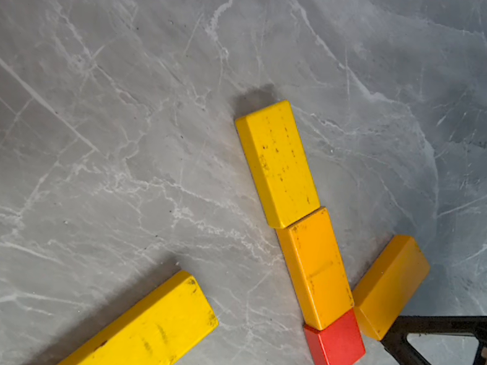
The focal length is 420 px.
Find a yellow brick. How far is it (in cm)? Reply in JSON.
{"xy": [393, 279], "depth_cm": 26.8}
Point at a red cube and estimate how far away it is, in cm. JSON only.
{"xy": [335, 346], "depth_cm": 24.5}
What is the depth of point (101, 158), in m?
0.192
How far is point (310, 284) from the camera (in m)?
0.234
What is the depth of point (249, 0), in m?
0.226
